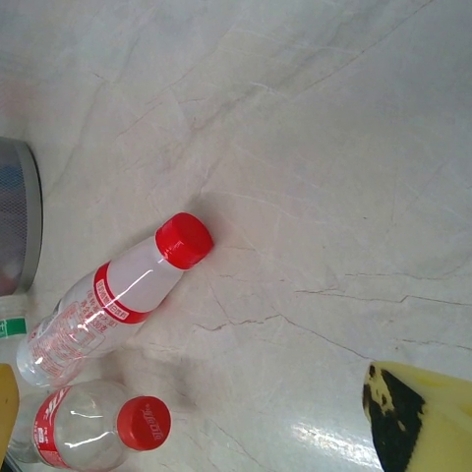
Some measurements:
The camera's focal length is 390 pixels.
[request] If this image were mirrored left-to-right, would the bottle seen at 107,305 then be to the right or left of the green label seen at 5,328?
[reply] left
[request] If you flipped this picture across its vertical axis, on which side of the bottle seen at 107,305 would the green label seen at 5,328 be: right or left?
[reply] right
[request] Which of the green label seen at 5,328 or the bottle seen at 107,305 could a straight wire from the camera reach only using the longer length?
[reply] the green label
